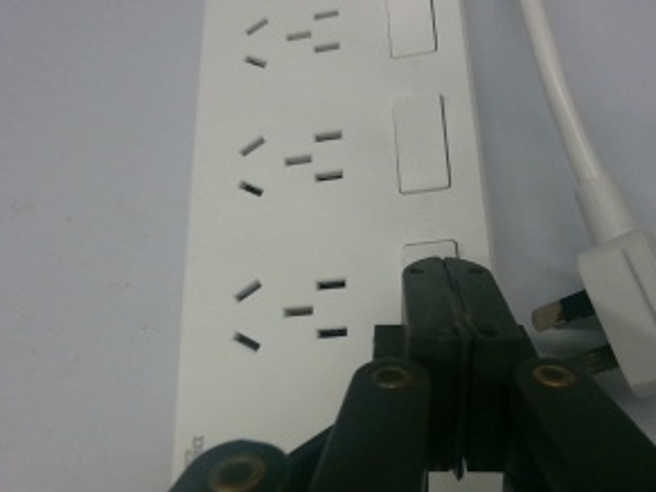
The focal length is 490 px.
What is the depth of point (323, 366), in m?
0.119
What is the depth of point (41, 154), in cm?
19.1
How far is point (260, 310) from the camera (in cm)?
12.7
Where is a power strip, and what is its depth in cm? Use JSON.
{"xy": [337, 163], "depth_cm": 13.6}
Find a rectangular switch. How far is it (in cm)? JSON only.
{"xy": [418, 116], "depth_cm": 13.5}
